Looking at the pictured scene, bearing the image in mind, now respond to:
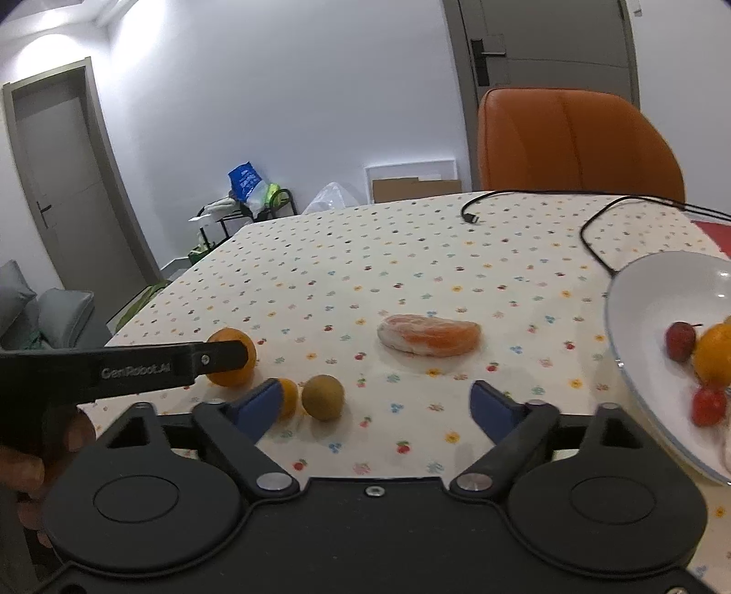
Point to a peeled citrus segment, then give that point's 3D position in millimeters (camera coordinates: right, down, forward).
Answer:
(429, 336), at (34, 21, 210)

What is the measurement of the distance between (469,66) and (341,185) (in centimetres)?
91.2

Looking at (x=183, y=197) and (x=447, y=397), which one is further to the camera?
(x=183, y=197)

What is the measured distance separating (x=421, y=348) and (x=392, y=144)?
5.161 feet

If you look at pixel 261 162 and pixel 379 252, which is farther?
pixel 261 162

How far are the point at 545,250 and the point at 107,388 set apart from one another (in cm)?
34.5

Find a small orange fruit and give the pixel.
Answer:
(288,397)

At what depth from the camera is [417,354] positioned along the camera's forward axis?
220 mm

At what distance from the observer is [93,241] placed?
1.867 m

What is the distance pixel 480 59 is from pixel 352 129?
0.730 metres

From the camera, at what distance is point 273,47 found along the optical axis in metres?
1.366

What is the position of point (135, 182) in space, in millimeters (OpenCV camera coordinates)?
(-1886, -944, 2073)

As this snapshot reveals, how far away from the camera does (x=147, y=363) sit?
0.121 metres

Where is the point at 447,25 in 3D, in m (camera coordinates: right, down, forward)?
(0.321, -1.235, 1.125)

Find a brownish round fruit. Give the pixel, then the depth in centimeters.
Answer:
[323,397], 18.3 centimeters

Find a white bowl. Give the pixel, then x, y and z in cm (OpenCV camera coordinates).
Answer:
(639, 292), at (17.8, -0.6, 18.0)

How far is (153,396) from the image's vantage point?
232 mm

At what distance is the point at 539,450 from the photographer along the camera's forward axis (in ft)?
0.225

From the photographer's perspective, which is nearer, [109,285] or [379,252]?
[379,252]

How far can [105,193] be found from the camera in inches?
76.10

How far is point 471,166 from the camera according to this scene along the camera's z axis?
4.951ft
